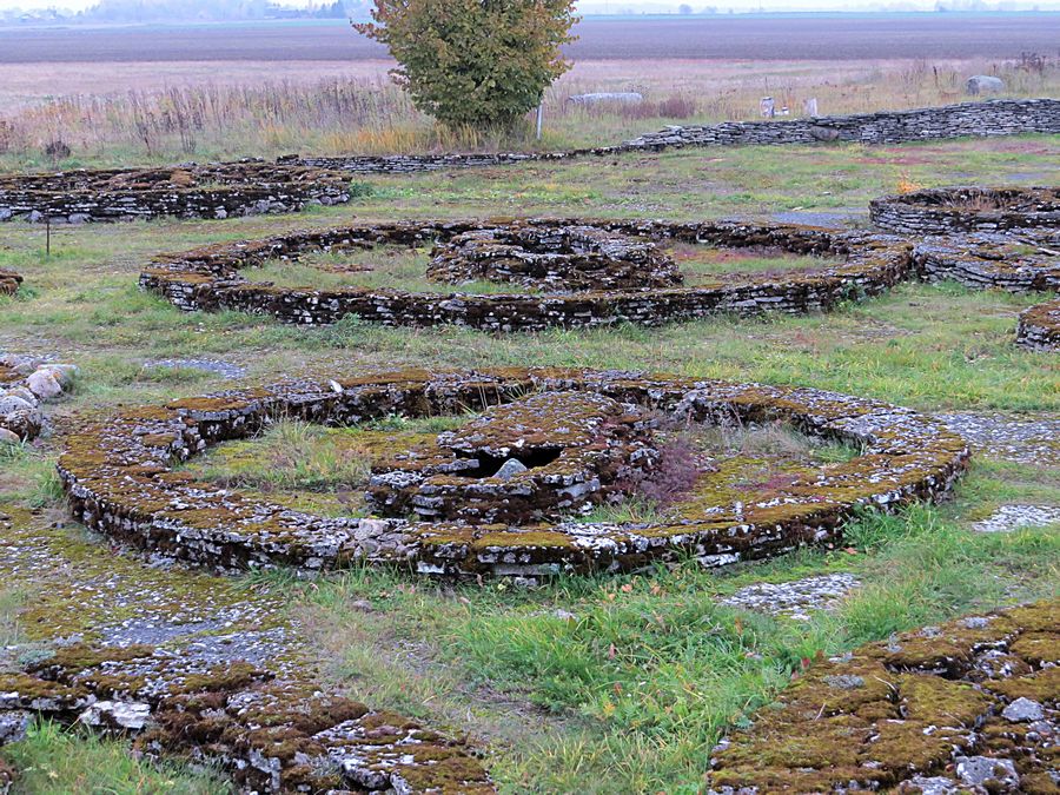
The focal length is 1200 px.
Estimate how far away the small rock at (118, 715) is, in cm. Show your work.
Edge pixels: (79, 713), (147, 720)
Real size ≈ 27.7 cm
Apparent size = √((147 − 79)² + (720 − 713)²) = 68 px
Distance = focal length × real size / apparent size = 1200 × 27.7 / 68 = 488.8 cm
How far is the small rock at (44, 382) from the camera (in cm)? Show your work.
Edge pixels: (25, 384), (61, 384)
Real size ≈ 29.2 cm
Apparent size = 61 − 25 = 36 px
Distance = focal length × real size / apparent size = 1200 × 29.2 / 36 = 973.3 cm
